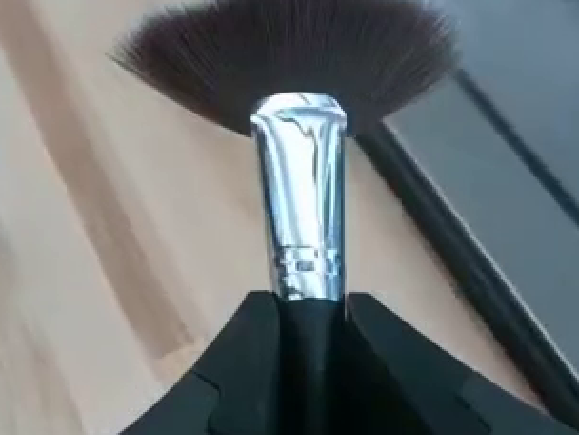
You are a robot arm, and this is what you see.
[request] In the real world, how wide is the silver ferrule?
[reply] 0.6 inches
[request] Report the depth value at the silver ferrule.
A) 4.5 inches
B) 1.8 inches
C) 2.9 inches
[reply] A)
